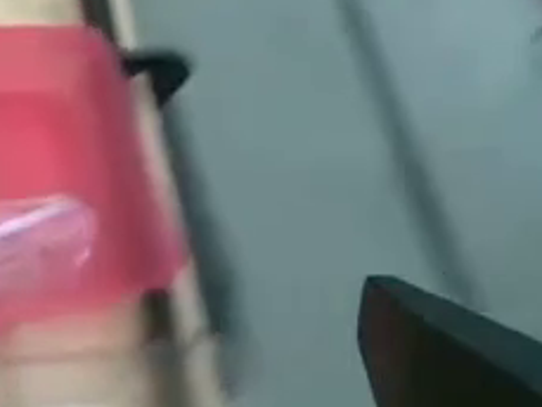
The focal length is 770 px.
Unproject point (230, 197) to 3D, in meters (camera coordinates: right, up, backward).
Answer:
(-0.102, 0.015, -1.850)

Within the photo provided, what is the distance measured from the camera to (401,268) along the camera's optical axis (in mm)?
2067

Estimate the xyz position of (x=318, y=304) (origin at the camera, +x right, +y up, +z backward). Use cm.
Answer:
(9.9, -23.2, -184.8)

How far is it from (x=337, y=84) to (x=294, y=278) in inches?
27.64

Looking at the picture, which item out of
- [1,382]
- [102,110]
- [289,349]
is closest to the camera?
[1,382]

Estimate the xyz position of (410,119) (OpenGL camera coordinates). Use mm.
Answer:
(397, 252, -2408)

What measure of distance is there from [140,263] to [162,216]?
35mm

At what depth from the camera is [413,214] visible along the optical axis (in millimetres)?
2197

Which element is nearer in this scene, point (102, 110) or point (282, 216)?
point (102, 110)

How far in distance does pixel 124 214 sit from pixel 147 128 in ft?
0.247

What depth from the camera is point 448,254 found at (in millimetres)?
2197

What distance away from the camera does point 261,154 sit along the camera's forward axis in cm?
197.4

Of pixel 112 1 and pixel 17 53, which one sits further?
pixel 112 1

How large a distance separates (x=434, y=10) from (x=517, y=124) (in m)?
0.476

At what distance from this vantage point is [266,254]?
6.000 ft

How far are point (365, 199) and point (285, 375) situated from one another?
599mm

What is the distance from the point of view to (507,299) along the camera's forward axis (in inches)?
88.29

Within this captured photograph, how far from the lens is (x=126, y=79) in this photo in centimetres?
54.8

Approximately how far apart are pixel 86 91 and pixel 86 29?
0.181 ft

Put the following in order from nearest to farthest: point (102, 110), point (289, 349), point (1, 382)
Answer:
1. point (1, 382)
2. point (102, 110)
3. point (289, 349)

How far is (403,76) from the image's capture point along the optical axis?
2.497m

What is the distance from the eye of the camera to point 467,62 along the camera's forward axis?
2.740 metres
